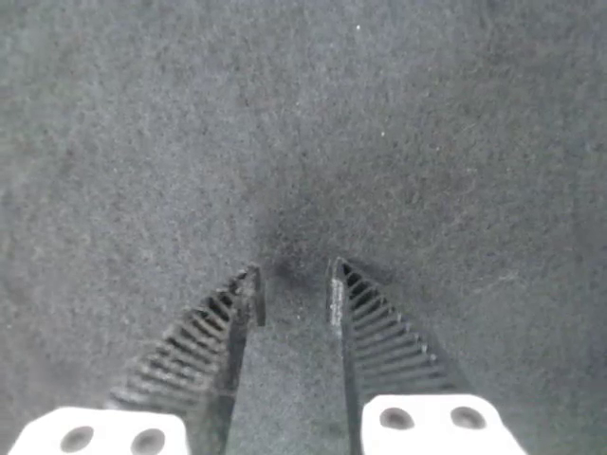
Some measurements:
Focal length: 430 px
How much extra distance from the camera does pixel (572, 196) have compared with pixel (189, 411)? by 5.0 cm
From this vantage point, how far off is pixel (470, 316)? The depth is 14.2 cm.
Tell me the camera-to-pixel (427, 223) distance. 13.6 cm from the camera.
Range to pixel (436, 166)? I'd estimate 13.2 cm.
